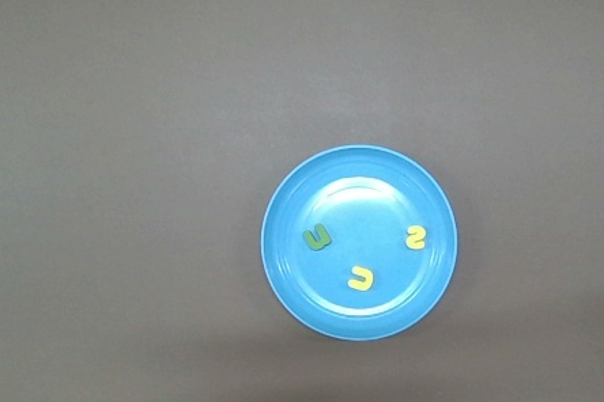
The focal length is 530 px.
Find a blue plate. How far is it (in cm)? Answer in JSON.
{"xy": [319, 302], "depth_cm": 55.2}
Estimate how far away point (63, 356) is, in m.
0.562
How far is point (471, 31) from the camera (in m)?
0.531
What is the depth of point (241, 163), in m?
0.542
